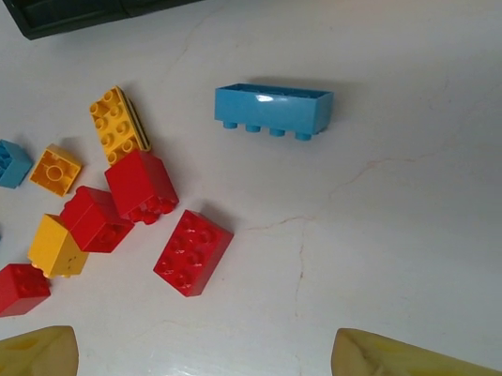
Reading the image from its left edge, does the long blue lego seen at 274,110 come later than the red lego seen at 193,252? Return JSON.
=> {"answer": "yes"}
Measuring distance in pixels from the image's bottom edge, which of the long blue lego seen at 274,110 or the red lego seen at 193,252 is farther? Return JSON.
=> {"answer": "the long blue lego"}
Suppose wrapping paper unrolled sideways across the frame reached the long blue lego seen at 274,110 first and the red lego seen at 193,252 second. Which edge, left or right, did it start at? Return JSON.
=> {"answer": "right"}
